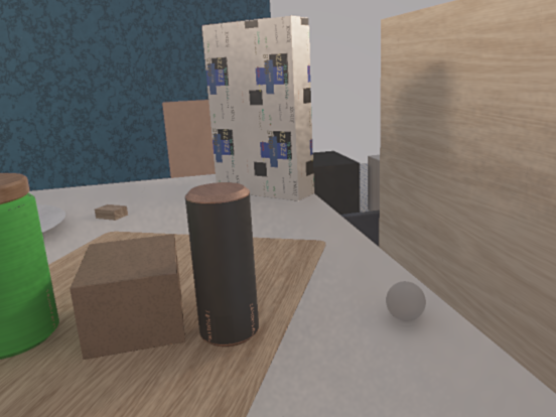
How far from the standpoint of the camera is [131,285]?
393 millimetres

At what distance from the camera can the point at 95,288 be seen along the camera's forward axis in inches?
15.23

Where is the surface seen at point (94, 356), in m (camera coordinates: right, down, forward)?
(-0.154, 0.123, 0.402)

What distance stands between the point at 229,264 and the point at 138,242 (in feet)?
0.45

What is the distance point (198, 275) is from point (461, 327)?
23.6cm

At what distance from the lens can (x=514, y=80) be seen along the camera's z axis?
0.69 metres

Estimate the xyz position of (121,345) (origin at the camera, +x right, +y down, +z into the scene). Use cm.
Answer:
(-13.2, 11.6, 40.5)

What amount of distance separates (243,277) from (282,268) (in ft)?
0.56

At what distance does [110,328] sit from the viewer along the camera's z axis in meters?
0.40

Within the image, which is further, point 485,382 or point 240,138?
point 240,138

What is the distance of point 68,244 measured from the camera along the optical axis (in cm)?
68.6

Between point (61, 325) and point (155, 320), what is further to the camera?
point (61, 325)

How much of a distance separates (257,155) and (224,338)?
0.51 meters

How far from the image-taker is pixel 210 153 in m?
2.87

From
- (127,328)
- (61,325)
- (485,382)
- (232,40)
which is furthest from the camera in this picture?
(232,40)

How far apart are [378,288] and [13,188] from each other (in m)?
0.35

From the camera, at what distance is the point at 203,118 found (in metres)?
2.80

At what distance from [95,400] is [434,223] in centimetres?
77.0

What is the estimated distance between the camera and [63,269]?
1.944ft

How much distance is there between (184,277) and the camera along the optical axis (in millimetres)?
549

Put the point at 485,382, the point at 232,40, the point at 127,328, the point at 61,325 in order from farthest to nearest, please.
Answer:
the point at 232,40 > the point at 61,325 > the point at 127,328 > the point at 485,382

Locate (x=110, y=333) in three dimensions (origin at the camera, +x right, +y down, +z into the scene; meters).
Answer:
(-0.140, 0.105, 0.400)
